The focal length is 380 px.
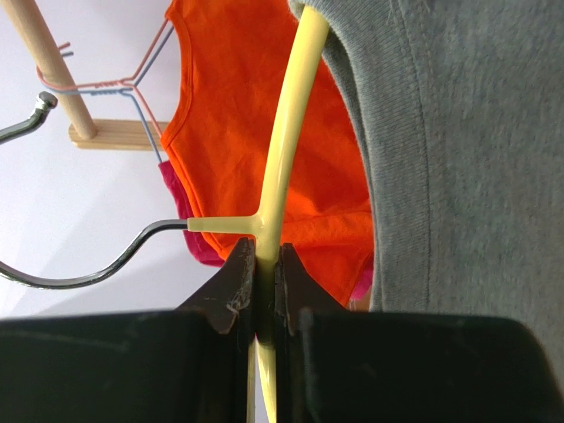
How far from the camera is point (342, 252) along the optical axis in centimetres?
41.6

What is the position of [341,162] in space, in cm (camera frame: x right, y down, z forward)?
(6.9, -5.8, 44.9)

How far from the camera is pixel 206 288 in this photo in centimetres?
9.6

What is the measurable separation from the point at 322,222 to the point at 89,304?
850mm

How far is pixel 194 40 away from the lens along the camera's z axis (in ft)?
1.523

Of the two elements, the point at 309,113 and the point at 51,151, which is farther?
the point at 51,151

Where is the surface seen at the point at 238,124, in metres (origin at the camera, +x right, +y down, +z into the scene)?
(-0.051, -0.101, 0.442)

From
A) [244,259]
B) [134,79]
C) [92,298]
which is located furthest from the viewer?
[92,298]

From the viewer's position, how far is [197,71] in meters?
0.452

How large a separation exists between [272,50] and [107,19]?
1.018ft

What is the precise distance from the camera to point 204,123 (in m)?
0.434

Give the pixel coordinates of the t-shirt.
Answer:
(499, 175)

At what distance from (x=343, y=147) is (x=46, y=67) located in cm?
35.4

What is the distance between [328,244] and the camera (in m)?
0.404

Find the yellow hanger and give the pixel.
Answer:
(292, 106)

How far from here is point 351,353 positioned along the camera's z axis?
1.28 inches

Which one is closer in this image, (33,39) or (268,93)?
(33,39)

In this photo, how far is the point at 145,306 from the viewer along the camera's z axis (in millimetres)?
1041

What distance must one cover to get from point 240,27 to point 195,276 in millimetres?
690
